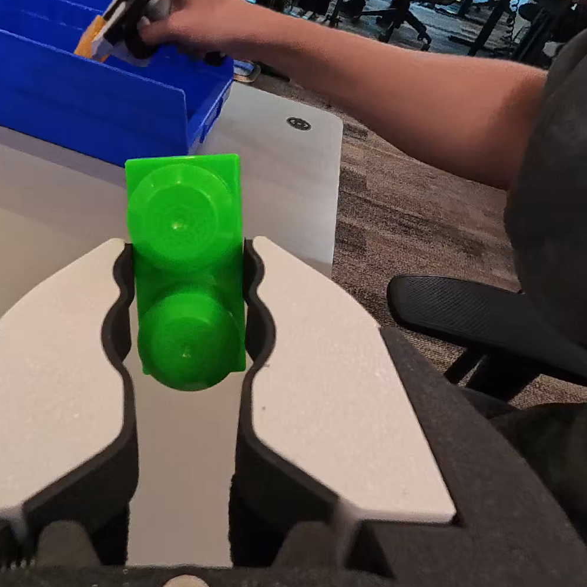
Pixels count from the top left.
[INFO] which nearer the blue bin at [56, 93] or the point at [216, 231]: The point at [216, 231].
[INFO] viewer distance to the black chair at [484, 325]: 501 mm.
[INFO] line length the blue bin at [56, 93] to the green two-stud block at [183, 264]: 389 mm.
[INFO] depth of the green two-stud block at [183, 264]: 112 mm.
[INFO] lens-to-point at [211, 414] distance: 302 mm.
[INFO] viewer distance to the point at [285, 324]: 96 mm.
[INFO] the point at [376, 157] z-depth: 2408 mm.
